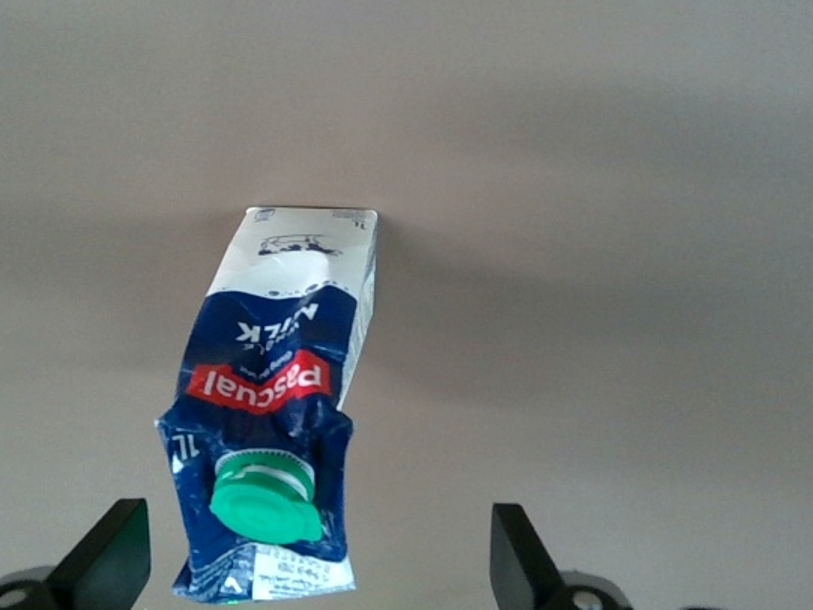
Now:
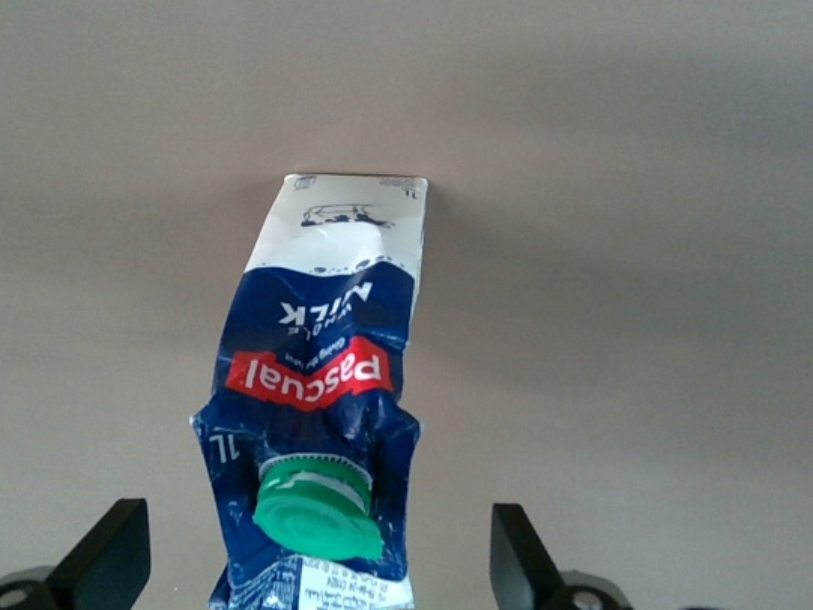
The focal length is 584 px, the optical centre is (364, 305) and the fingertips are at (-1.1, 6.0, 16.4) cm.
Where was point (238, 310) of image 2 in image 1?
[200, 329]
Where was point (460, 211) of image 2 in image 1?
[410, 240]
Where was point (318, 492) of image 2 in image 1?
[266, 481]
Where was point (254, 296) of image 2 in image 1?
[215, 317]
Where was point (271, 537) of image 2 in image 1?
[226, 524]
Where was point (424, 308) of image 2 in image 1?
[376, 329]
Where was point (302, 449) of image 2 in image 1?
[252, 446]
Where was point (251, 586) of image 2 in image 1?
[210, 571]
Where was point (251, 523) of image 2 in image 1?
[209, 513]
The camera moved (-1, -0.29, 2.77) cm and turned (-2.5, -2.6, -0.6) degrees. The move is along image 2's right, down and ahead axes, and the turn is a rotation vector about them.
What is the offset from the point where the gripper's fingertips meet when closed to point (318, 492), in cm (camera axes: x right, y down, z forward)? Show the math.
Same point in image 1: (266, 481)
Lens distortion: small
Corrected for the turn = (266, 481) rotated by (2.5, 2.6, 0.6) degrees = (292, 452)
Shift in y = 452 - 492 = -40 px
Pixels from centre = 452 - 305 = 147 px
Depth = (focal length × move down - pixels from centre × move ahead) / shift = (584 × (-0.29) - 147 × 2.77) / (-40) = (-169.36 - 407.19) / (-40) = -576.55 / (-40) = 14.4 cm
Right of the camera = (x - centre x) × depth / focal length = (318 - 364) × 14.4 / 584 = -1.1 cm
Down from the camera = (y - centre y) × depth / focal length = (492 - 305) × 14.4 / 584 = 4.6 cm
Offset = (right, down, depth) - fingertips = (-1.1, 4.6, 14.4) - (-1.1, 6.0, 16.4) = (0.0, -1.4, -2.0) cm
Between the fingers? maybe
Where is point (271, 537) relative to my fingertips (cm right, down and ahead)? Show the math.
Same point in image 1: (226, 524)
Lens distortion: small
Corrected for the turn = (226, 524) rotated by (2.5, 2.6, 0.6) degrees = (253, 492)
Shift in y = 492 - 537 = -45 px
Pixels from centre = 492 - 305 = 187 px
Depth = (focal length × move down - pixels from centre × move ahead) / shift = (584 × (-0.29) - 187 × 2.77) / (-45) = (-169.36 - 517.99) / (-45) = -687.35 / (-45) = 15.3 cm
Right of the camera = (x - centre x) × depth / focal length = (271 - 364) × 15.3 / 584 = -2.4 cm
Down from the camera = (y - centre y) × depth / focal length = (537 - 305) × 15.3 / 584 = 6.1 cm
Offset = (right, down, depth) - fingertips = (-2.4, 6.1, 15.3) - (-1.1, 6.0, 16.4) = (-1.3, 0.1, -1.1) cm
Between the fingers? yes
